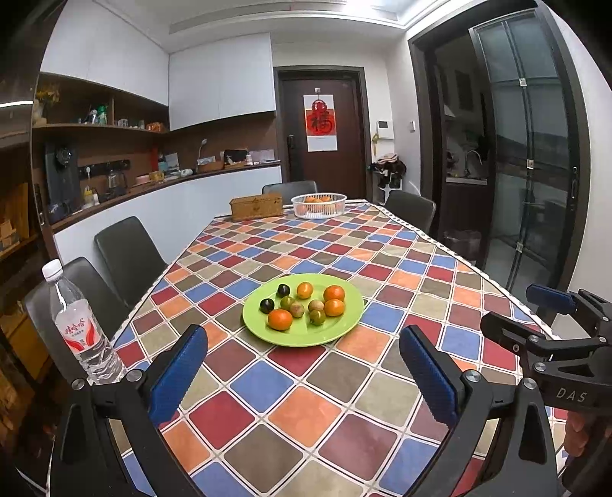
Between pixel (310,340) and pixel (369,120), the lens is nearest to pixel (310,340).
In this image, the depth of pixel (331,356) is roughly 32.4 cm.
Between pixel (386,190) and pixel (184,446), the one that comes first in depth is pixel (184,446).
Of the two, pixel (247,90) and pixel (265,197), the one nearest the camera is pixel (265,197).
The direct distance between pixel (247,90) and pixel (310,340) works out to 214.0 cm.
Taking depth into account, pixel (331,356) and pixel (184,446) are 24.3 cm apart.
